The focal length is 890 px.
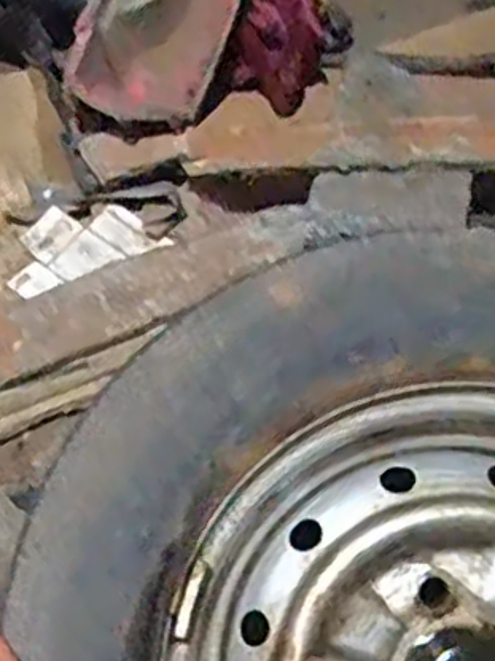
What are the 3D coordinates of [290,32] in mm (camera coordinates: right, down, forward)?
(48, -341, 1080)

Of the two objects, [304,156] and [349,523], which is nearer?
[349,523]

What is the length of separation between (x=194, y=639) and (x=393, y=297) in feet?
0.78

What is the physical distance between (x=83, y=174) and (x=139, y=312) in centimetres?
25.6

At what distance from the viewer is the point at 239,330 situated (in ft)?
1.76

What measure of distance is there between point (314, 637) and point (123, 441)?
0.528 feet

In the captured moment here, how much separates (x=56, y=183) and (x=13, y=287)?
0.572ft

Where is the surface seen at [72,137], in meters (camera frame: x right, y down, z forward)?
(-0.215, -0.233, 1.109)

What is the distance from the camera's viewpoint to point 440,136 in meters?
0.99

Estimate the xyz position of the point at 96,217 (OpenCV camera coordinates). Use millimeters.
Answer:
(-174, -128, 1028)

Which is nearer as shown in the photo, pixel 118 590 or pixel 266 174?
pixel 118 590

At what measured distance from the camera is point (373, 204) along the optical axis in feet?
3.09

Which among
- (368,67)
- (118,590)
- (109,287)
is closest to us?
(118,590)

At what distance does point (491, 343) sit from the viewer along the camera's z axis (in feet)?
1.79

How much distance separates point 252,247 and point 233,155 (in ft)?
0.34

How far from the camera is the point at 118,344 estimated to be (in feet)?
3.01

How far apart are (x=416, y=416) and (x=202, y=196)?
0.58 m

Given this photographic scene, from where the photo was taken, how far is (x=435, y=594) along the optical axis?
1.763ft

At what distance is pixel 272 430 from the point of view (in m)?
0.53

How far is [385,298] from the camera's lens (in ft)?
1.78

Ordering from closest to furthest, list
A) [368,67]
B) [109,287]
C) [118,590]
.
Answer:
[118,590], [109,287], [368,67]

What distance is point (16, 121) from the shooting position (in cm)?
109.2

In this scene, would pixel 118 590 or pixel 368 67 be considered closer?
pixel 118 590
